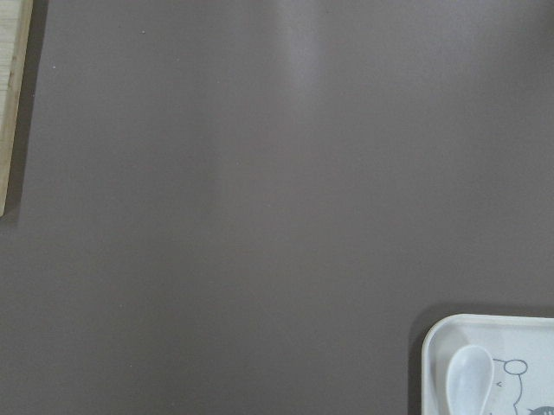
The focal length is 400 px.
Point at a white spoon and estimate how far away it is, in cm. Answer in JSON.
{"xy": [470, 372], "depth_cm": 31.3}
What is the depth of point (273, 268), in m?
0.34
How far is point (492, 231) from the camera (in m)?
0.34
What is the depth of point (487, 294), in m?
0.34
